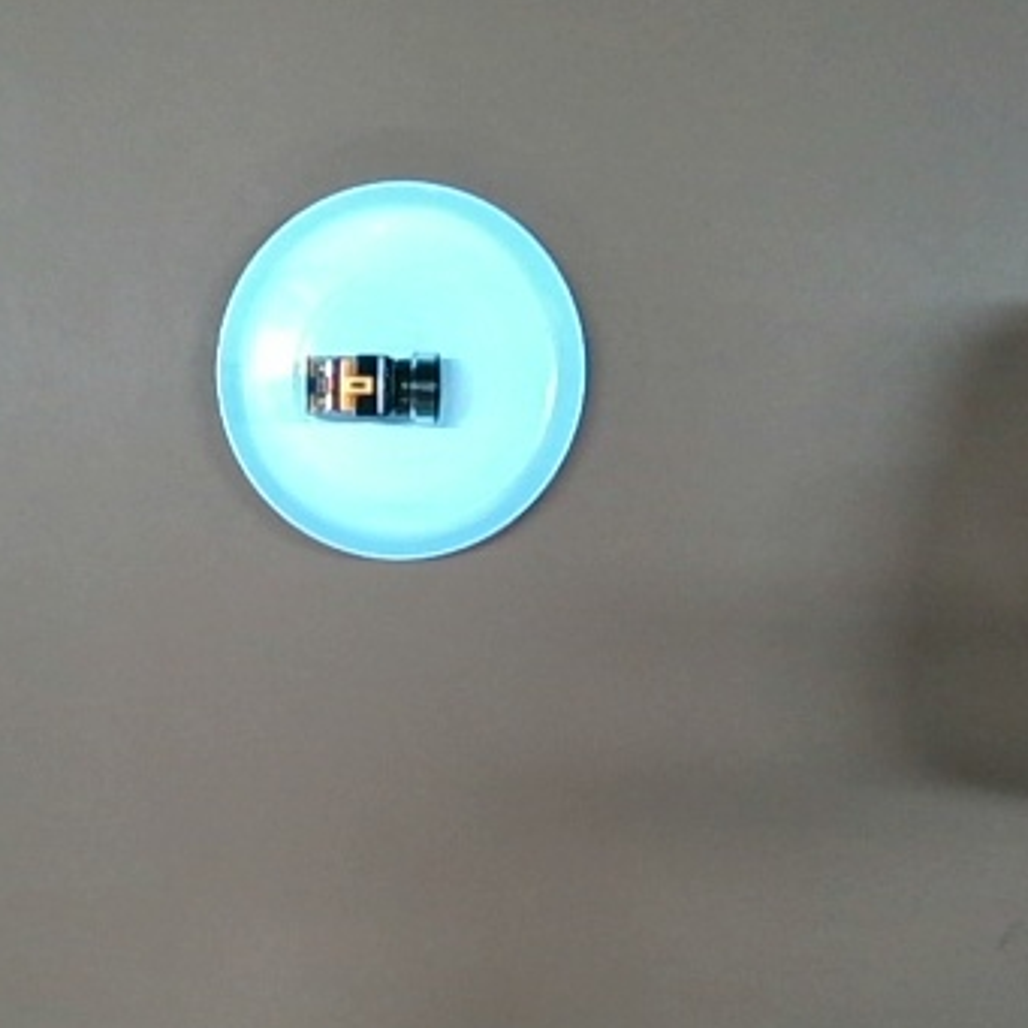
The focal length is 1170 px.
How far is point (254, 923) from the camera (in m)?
0.663
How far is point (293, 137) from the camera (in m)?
0.586
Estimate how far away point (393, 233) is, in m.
0.584
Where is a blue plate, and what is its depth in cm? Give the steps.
Position in the image: (399, 266)
Edge pixels: (400, 182), (400, 559)
Apparent size = 559 - 182 = 377 px
True size ≈ 18.6 cm
Depth = focal length · true size / apparent size = 1170 · 18.6 / 377 = 57.7 cm
